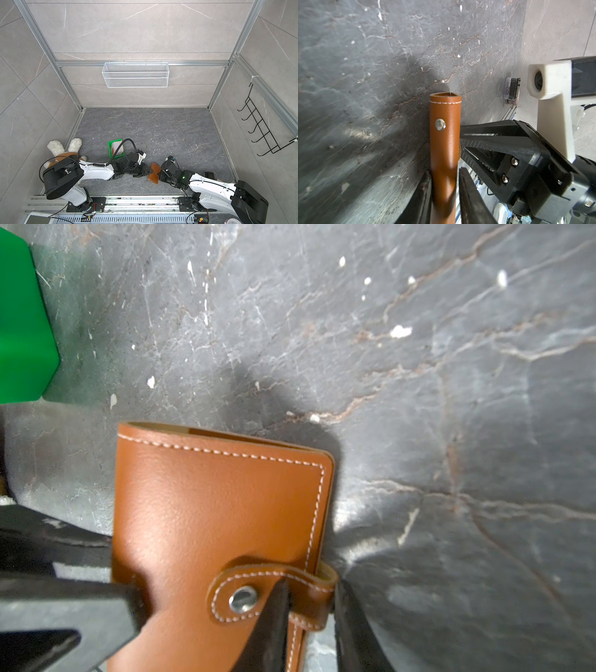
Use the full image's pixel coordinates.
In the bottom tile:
**Question:** Could you work out how far sideways the hand has to go to line up with the snap seen at 243,600? Answer in a sentence.
**Answer:** The off-center distance of the snap seen at 243,600 from the gripper centerline is 2.3 cm left.

